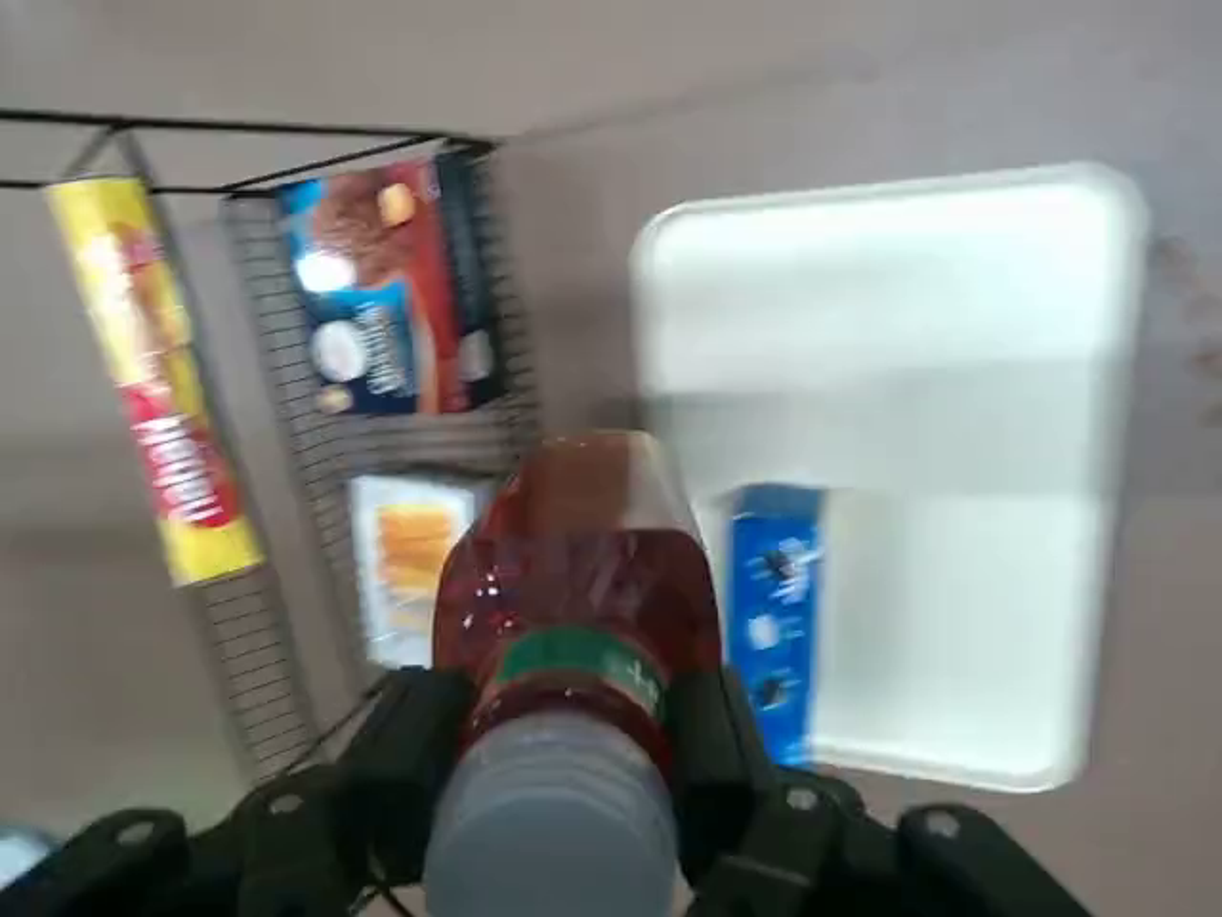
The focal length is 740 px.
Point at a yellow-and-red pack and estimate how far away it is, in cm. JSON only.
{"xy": [104, 214], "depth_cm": 33.9}
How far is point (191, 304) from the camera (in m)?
0.592
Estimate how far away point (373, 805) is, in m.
0.107
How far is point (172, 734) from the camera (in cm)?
76.7
